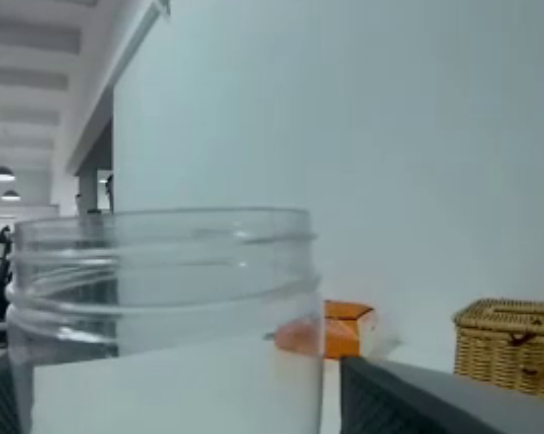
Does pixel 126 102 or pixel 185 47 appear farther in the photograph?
pixel 126 102

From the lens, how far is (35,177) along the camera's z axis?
418.4cm

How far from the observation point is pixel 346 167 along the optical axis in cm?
62.0

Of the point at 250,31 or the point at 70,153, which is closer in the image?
the point at 250,31

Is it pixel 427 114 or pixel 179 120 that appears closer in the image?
pixel 427 114

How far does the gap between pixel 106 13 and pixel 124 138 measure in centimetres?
130.0

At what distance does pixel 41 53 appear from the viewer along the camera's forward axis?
295.2cm

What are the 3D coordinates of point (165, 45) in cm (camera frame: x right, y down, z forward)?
(-46.1, -81.1, 124.9)

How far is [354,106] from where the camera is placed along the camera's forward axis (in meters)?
0.60

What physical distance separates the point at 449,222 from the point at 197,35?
1.03m

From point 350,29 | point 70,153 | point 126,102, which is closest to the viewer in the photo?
point 350,29

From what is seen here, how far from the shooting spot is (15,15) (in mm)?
2230

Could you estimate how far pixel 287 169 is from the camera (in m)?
0.73

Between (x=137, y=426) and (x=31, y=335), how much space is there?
0.03 meters

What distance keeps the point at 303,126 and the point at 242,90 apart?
0.883 feet

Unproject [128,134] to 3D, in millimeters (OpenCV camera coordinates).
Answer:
(-845, -502, 1663)

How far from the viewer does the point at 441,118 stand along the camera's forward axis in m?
0.48

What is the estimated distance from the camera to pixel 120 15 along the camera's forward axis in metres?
1.64

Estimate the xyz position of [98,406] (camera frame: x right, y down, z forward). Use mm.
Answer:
(-31, 38, 48)

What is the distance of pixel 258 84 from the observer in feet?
2.62

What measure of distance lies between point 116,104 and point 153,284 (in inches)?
89.19

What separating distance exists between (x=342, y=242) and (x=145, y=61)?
145.6 cm

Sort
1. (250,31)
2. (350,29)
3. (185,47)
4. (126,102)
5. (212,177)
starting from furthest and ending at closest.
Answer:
(126,102)
(185,47)
(212,177)
(250,31)
(350,29)
